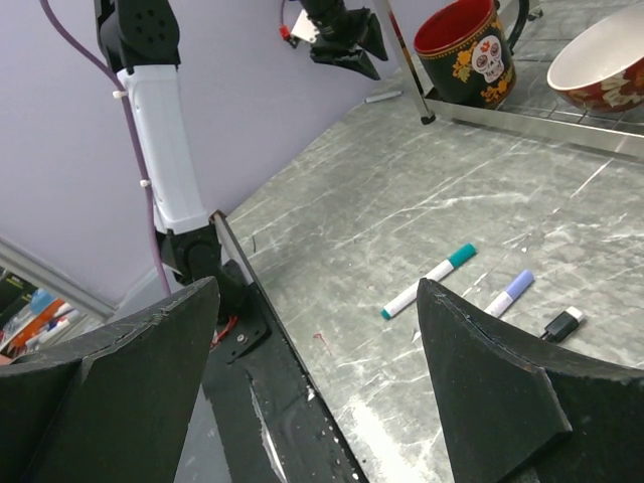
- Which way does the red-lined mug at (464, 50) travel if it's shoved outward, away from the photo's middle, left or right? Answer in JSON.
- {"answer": "right"}
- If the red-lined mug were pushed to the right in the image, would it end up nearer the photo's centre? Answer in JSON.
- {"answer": "no"}
